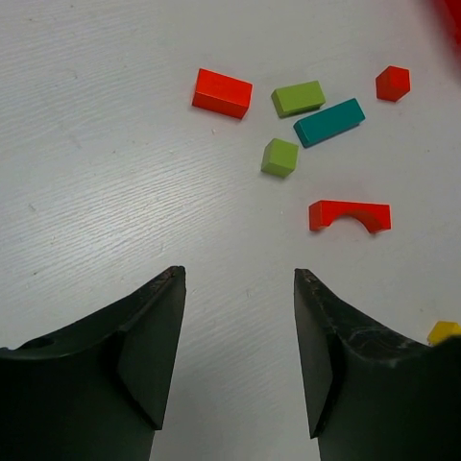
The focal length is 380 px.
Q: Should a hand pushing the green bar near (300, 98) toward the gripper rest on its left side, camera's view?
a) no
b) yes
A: a
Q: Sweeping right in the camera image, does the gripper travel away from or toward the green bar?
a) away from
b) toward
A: b
